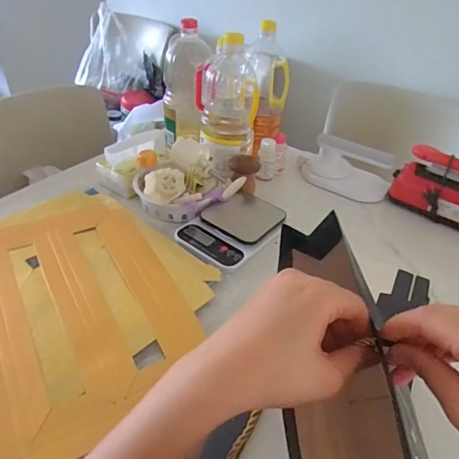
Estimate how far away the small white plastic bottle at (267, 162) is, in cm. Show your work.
Edge pixels: (268, 138), (265, 180)
Real size ≈ 9.1 cm
Size in pixels = √((268 - 265)² + (180 - 138)²) = 42 px
Focal length ≈ 410 px
Distance from the camera = focal length × real size / size in pixels = 410 × 9.1 / 42 = 88.8 cm
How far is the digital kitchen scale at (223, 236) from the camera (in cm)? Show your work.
Edge pixels: (175, 238), (286, 214)
Real size ≈ 20.6 cm
Size in pixels = √((286 - 175)² + (238 - 214)²) = 114 px
Distance from the camera = focal length × real size / size in pixels = 410 × 20.6 / 114 = 74.1 cm
